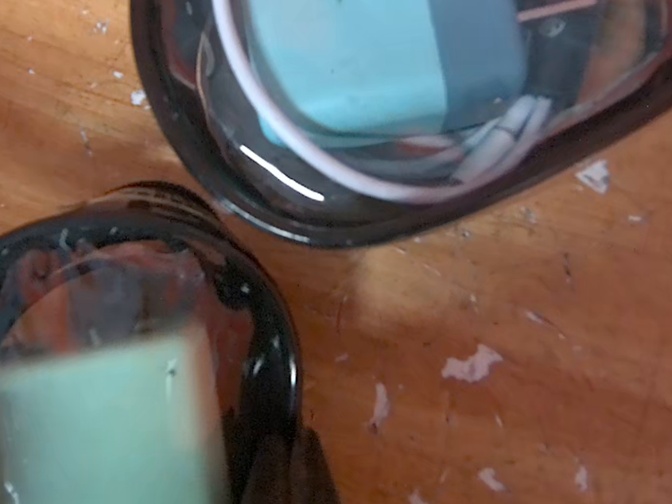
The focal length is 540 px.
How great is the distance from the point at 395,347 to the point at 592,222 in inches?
1.85

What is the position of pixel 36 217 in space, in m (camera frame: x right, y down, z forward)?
(-0.074, -0.008, 0.127)

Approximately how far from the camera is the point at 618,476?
115 millimetres

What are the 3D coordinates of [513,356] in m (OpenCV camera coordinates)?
(0.035, 0.019, 0.116)

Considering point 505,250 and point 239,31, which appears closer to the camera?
point 239,31

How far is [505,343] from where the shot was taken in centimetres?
11.7

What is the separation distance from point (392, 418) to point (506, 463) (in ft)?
0.075

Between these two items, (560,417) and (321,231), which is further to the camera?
(560,417)

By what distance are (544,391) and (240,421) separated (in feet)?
0.200

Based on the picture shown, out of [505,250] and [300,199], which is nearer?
[300,199]

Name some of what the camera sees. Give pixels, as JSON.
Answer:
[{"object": "pouch", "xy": [83, 437]}]

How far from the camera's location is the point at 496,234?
0.381 ft

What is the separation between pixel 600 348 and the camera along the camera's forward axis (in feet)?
0.377

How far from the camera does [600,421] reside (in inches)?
4.53

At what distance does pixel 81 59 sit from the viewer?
125 millimetres

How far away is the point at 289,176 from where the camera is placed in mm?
89

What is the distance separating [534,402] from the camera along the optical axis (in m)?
0.116
